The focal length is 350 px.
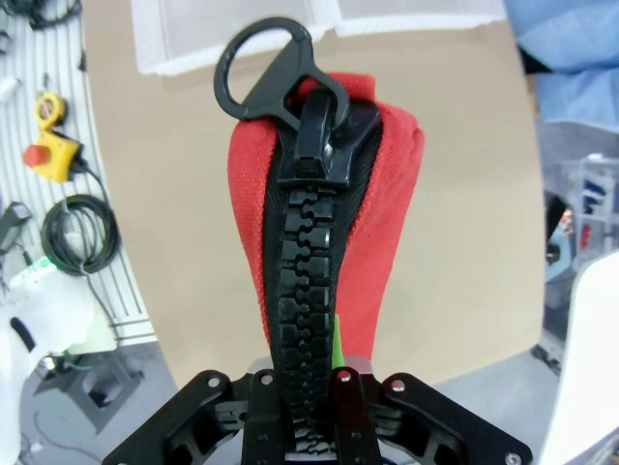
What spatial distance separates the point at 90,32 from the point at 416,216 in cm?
51.8

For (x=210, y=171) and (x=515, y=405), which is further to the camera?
(x=515, y=405)

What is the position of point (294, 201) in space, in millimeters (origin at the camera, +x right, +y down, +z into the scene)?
(-4, -10, 91)

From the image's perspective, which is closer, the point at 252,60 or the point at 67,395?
the point at 252,60

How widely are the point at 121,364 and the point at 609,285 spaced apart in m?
1.823

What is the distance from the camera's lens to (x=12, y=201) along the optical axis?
532 millimetres

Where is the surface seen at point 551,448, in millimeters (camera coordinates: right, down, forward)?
(584, 503, 592)

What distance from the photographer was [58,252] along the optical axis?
530 mm

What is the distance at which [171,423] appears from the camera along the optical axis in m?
0.084

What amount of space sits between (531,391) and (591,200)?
44.27 inches

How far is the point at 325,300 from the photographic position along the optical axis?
0.091m

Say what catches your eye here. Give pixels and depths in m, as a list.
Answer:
- black zip (301, 281): 0.090 m

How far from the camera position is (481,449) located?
0.071 meters

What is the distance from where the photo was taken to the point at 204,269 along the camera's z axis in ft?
1.458

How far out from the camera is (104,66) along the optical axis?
0.374m

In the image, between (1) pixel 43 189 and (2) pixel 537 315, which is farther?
(1) pixel 43 189

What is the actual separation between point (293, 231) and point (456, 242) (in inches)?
16.34

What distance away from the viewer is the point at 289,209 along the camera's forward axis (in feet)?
0.302
